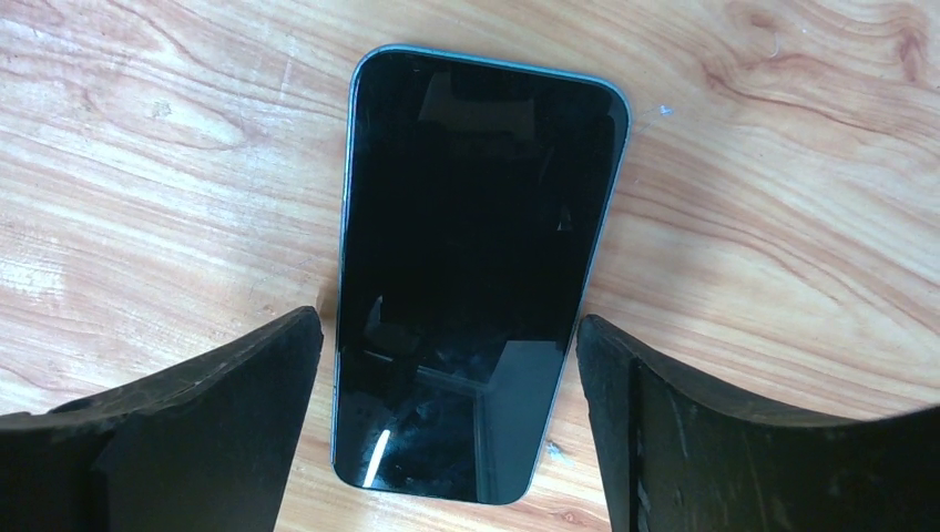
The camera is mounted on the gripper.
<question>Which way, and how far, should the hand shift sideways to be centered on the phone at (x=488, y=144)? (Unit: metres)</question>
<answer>right 0.012</answer>
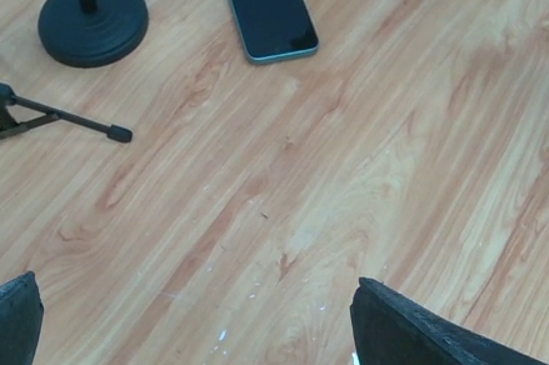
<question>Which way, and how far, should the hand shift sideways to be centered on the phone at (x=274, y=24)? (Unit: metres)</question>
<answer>right 0.072</answer>
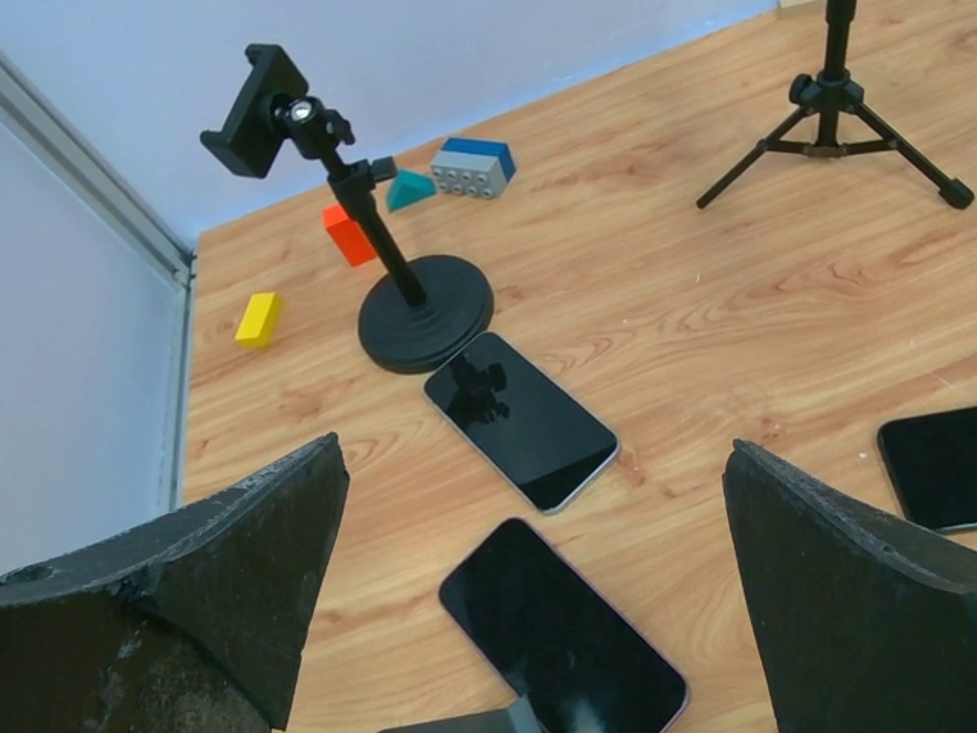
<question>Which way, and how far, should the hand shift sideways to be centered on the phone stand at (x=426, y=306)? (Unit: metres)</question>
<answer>left 0.089</answer>
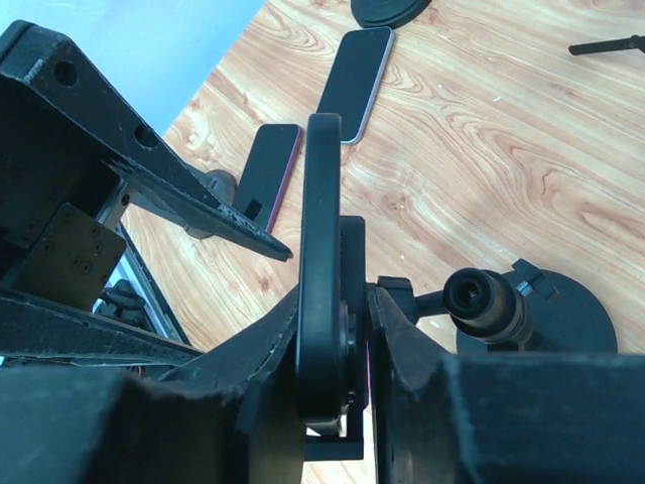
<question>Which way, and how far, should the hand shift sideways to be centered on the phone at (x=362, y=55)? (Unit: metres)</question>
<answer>right 0.008</answer>
